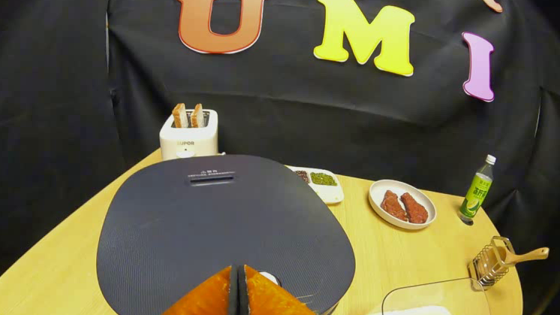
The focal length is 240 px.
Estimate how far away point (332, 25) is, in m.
0.606
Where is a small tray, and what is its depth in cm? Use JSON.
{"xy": [319, 183], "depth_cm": 61.5}
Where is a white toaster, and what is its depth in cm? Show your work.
Position in the image: (189, 133)
Opposite edges: (159, 137), (217, 131)
Span in pixels = sqrt((217 - 159)^2 + (137 - 131)^2) = 58 px
Real span ≈ 12.2 cm
Distance from the camera = focal length * real span / span in pixels = 240 * 12.2 / 58 = 50.5 cm
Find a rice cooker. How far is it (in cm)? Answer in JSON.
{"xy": [219, 229], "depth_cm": 18.2}
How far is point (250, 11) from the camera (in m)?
0.610
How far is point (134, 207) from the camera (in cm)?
19.5
